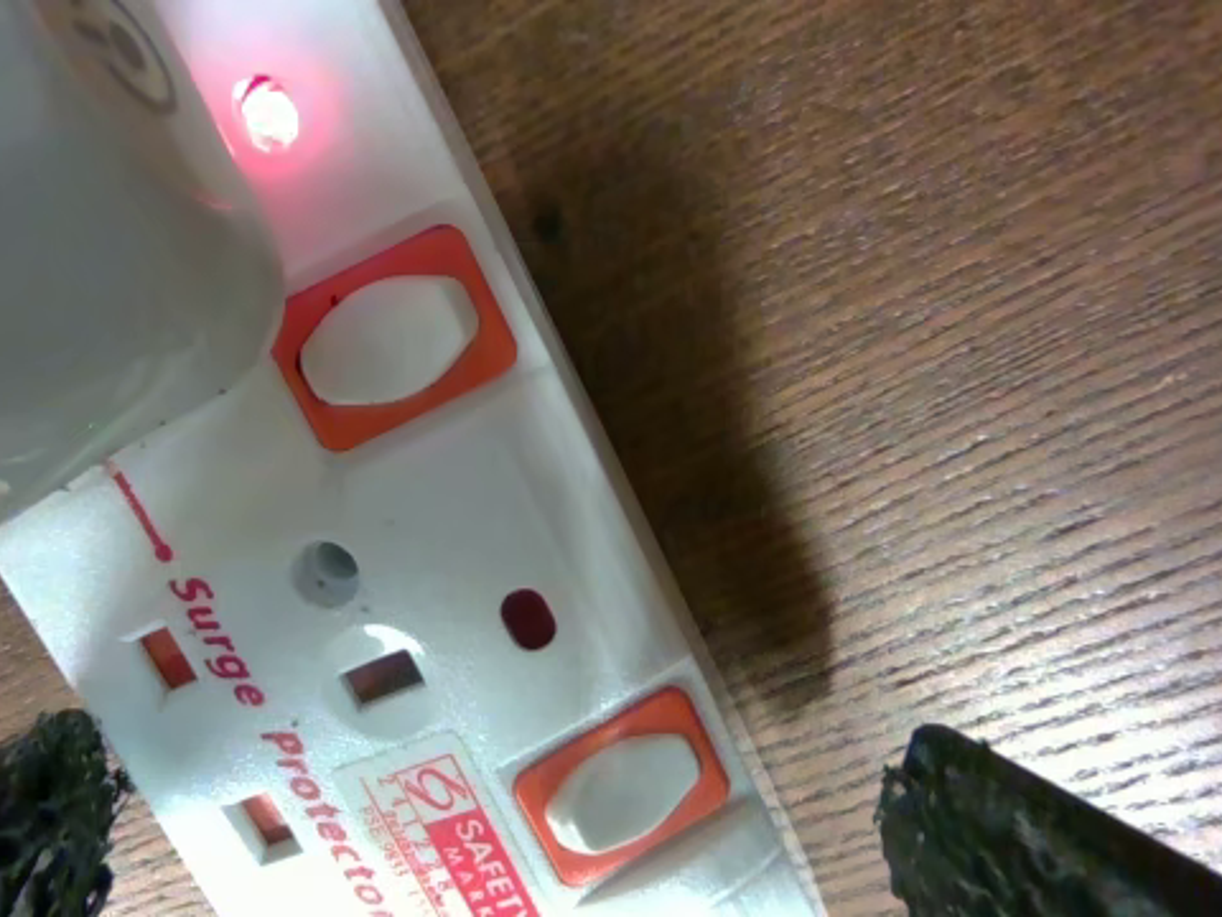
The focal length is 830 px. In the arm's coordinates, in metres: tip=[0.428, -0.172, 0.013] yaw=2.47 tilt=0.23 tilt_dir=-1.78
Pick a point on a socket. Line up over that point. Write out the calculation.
Socket: pixel (444, 587)
Going straight down, the gripper lands at: (508, 760)
Offset right in the image ≈ -0.007 m
Offset up in the image ≈ 0.023 m
Image right, in the arm's axes = (cos(yaw), sin(yaw)) = (cos(2.47), sin(2.47)) = (-0.783, 0.622)
Image up, in the arm's axes = (-sin(yaw), cos(yaw)) = (-0.622, -0.783)
Move = offset right × image right + offset up × image up = -0.007 × (-0.783, 0.622) + 0.023 × (-0.622, -0.783) = (-0.009, -0.022) m
Goal = tip + move = (0.428, -0.172) + (-0.009, -0.022) = (0.419, -0.194) m
Length of the move = √((-0.009)² + (-0.022)²) = 0.024 m
Lined up before the move (within 0.02 m)? 0.024 ≥ 0.02, so no
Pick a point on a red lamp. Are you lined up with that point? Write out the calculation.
Red lamp: pixel (263, 113)
Going straight down, the gripper lands at: (508, 760)
Offset right in the image ≈ -0.022 m
Offset up in the image ≈ 0.068 m
Image right, in the arm's axes = (cos(yaw), sin(yaw)) = (cos(2.47), sin(2.47)) = (-0.783, 0.622)
Image up, in the arm's axes = (-sin(yaw), cos(yaw)) = (-0.622, -0.783)
Move = offset right × image right + offset up × image up = -0.022 × (-0.783, 0.622) + 0.068 × (-0.622, -0.783) = (-0.025, -0.067) m
Goal = tip + move = (0.428, -0.172) + (-0.025, -0.067) = (0.403, -0.239) m
Length of the move = √((-0.025)² + (-0.067)²) = 0.072 m
Lined up (within 0.02 m)? 0.072 ≥ 0.02, so no
